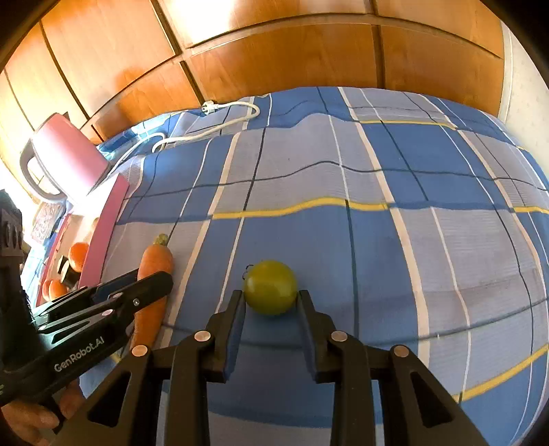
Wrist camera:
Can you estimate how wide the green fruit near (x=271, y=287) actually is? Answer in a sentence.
A gripper closing on the green fruit near (x=271, y=287) needs an opening of about 31 mm.
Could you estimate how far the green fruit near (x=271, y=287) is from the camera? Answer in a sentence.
The green fruit near (x=271, y=287) has a depth from the camera of 112 mm.
